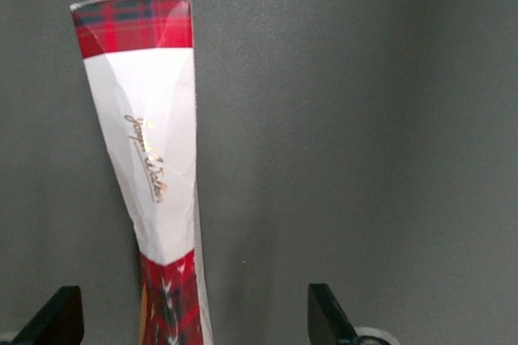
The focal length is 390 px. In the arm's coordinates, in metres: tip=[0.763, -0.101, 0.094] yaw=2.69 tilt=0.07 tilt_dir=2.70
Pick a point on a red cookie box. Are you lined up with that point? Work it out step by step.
Red cookie box: at (159, 219)
Spot straight below the gripper: (191, 288)
Error right in the image ≈ -0.011 m
Error up in the image ≈ 0.036 m
Image right, in the arm's axes = (cos(yaw), sin(yaw)) = (cos(2.69), sin(2.69)) = (-0.900, 0.436)
Image up, in the arm's axes = (-sin(yaw), cos(yaw)) = (-0.436, -0.900)
Move = error right × image right + error up × image up = -0.011 × (-0.900, 0.436) + 0.036 × (-0.436, -0.900) = (-0.006, -0.037) m
New position = tip + move = (0.763, -0.101) + (-0.006, -0.037) = (0.757, -0.138) m
Length of the move = √((-0.006)² + (-0.037)²) = 0.037 m
Lined up (within 0.02 m)? 0.037 ≥ 0.02, so no
